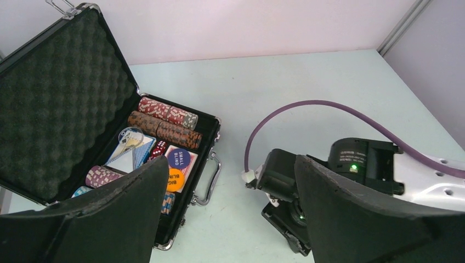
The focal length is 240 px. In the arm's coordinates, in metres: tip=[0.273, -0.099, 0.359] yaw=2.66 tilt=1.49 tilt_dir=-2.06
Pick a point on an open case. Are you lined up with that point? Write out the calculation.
Open case: at (60, 98)
Spot straight below the gripper: (204, 248)
Offset right in the image: about -0.254 m
Offset up in the image: about 0.190 m
Image right, in the arm's axes = (cos(yaw), sin(yaw)) = (cos(2.66), sin(2.66)) = (-0.886, 0.463)
Image up, in the arm's axes = (-sin(yaw), cos(yaw)) = (-0.463, -0.886)
Move = offset right * image right + offset up * image up = -0.254 * (-0.886, 0.463) + 0.190 * (-0.463, -0.886) = (0.137, -0.286) m
Goal = tip + move = (0.273, -0.099) + (0.137, -0.286) = (0.410, -0.385) m
Distance to move = sqrt(0.137^2 + (-0.286)^2) = 0.317 m
Lined up (within 0.02 m)? 0.317 >= 0.02, so no
